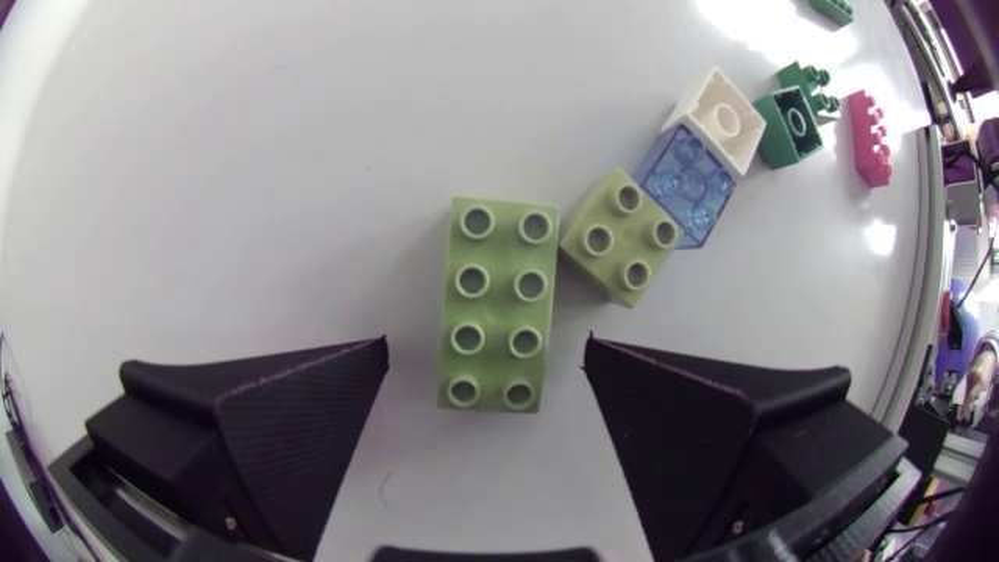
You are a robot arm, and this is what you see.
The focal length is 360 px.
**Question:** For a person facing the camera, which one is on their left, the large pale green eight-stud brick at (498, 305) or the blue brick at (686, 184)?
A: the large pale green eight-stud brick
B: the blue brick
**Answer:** B

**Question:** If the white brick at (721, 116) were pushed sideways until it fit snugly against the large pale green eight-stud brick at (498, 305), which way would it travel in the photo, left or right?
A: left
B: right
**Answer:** A

